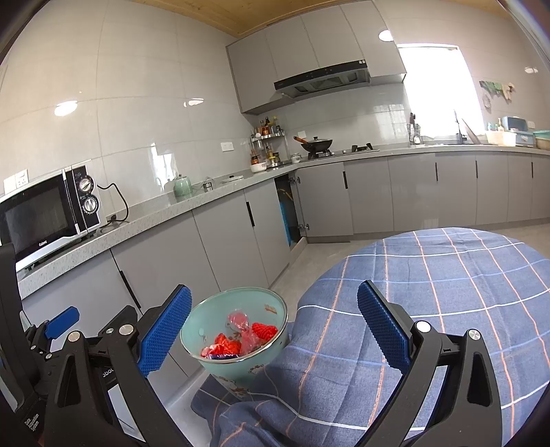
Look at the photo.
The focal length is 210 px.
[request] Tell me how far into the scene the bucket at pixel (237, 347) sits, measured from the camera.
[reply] Approximately 0.436 metres.
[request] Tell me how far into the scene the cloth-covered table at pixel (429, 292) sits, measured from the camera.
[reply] Approximately 0.279 metres.
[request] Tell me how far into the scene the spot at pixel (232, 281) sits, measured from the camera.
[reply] Approximately 1.053 metres.
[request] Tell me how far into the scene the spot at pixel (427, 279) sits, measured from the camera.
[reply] Approximately 0.309 metres.
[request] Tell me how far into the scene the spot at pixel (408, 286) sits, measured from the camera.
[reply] Approximately 0.313 metres.
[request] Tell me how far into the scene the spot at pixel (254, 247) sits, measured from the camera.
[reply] Approximately 1.252 metres.
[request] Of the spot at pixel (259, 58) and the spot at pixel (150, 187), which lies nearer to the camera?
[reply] The spot at pixel (150, 187).
